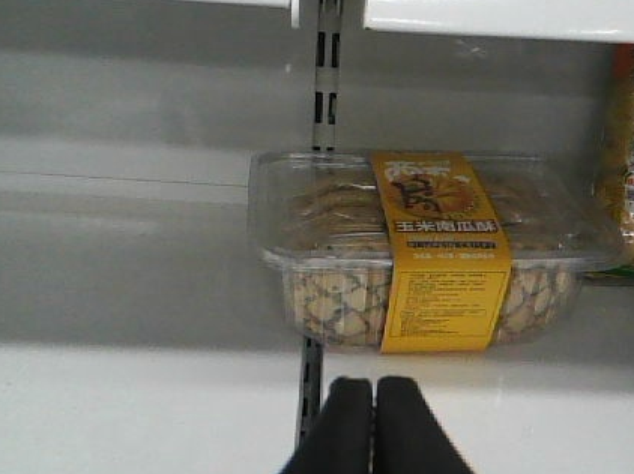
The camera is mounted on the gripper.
The lateral shift required before the jaws line up with the yellow label seen at (448, 240) is 5 cm right.
Along the tool axis, the yellow label seen at (448, 240) sits beyond the tool tip by 32 cm.
